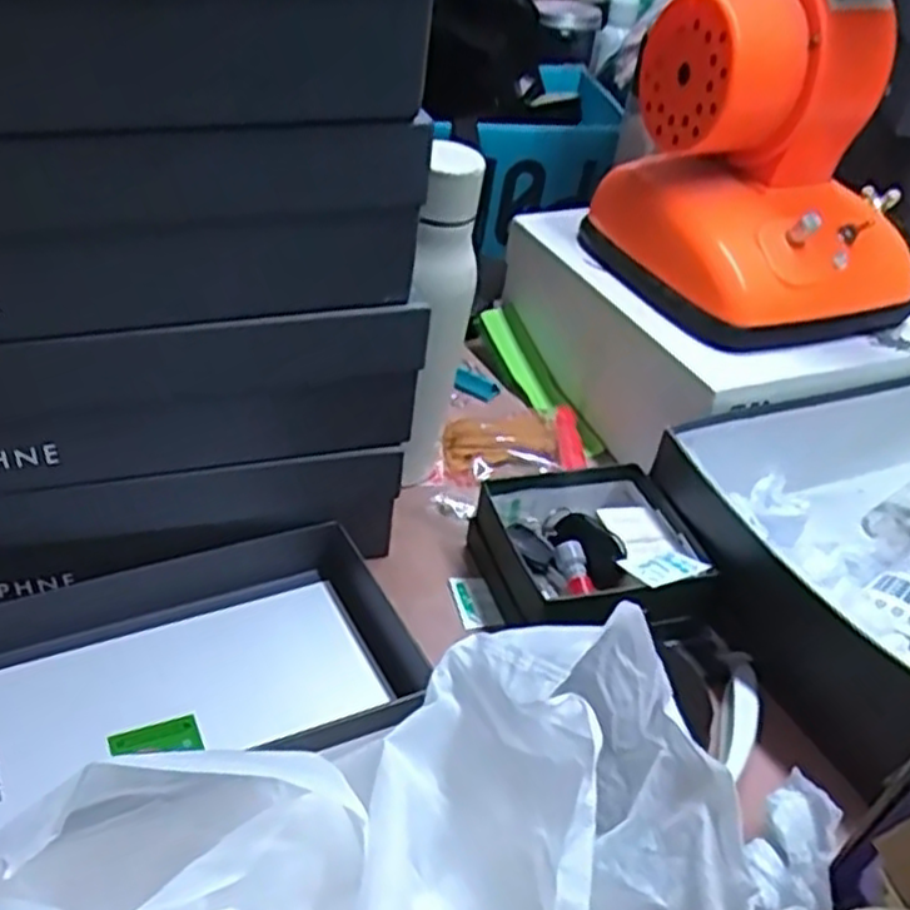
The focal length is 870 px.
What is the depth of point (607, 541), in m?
0.571
